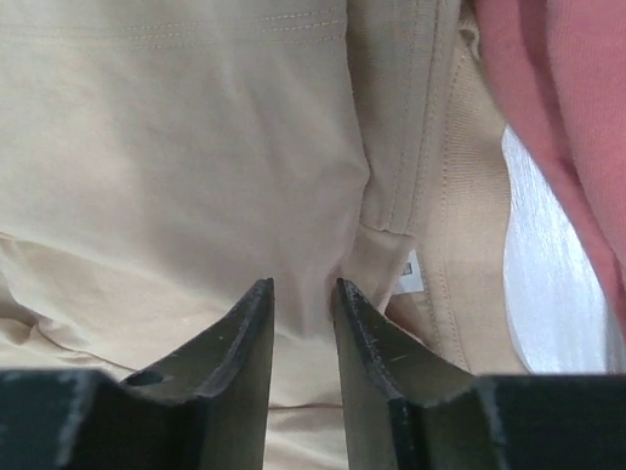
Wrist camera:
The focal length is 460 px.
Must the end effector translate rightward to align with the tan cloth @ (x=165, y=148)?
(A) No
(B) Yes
A
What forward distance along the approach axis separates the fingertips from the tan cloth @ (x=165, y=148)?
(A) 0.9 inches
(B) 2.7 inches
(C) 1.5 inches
B
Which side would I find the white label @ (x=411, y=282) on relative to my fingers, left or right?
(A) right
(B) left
A
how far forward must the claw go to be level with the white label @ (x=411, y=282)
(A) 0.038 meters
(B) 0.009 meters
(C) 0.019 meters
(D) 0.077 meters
C
